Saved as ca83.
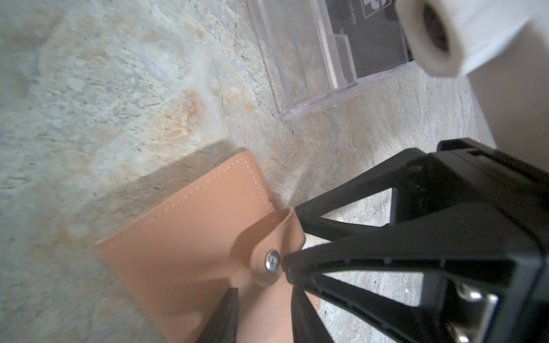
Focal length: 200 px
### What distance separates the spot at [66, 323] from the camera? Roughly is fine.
~7 centimetres

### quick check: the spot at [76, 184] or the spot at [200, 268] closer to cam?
the spot at [76, 184]

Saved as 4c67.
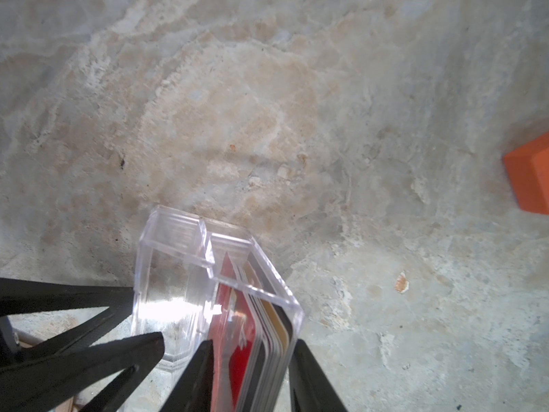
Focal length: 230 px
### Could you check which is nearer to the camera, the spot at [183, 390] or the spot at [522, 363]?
the spot at [183, 390]

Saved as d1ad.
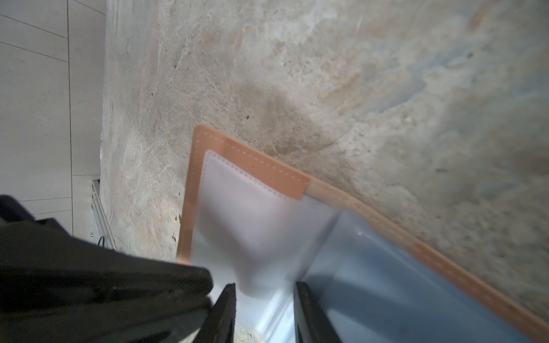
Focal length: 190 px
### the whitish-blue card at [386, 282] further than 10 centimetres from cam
no

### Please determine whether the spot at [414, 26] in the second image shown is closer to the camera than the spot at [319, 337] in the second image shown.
yes

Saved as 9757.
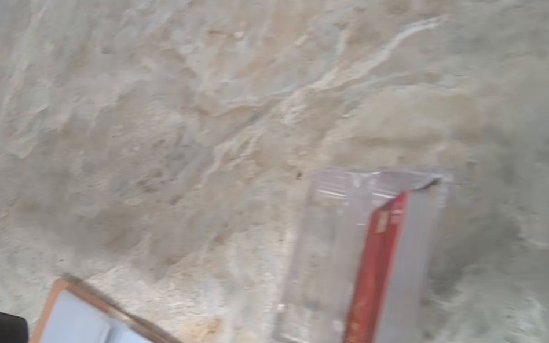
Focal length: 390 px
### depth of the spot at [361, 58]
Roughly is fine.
~30 centimetres

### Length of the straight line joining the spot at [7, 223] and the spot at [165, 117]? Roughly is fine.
~19 centimetres

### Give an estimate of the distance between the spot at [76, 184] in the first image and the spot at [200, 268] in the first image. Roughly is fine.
~6 centimetres

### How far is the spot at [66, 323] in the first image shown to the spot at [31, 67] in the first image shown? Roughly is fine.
~9 centimetres

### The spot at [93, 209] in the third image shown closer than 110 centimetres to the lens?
yes

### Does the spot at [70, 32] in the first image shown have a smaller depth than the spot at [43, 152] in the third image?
yes

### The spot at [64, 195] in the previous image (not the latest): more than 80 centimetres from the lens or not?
no

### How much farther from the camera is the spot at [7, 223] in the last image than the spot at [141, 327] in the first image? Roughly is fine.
28 centimetres

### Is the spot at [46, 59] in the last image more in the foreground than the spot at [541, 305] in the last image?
no

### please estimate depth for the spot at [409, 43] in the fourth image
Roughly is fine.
~29 centimetres

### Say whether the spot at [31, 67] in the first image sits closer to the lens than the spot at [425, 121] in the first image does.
yes

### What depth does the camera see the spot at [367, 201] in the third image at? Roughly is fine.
~8 centimetres

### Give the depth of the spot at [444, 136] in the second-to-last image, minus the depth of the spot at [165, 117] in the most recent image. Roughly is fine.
-28 centimetres

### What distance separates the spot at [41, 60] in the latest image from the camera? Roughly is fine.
~42 centimetres

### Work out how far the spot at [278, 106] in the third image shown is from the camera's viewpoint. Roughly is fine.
~10 centimetres

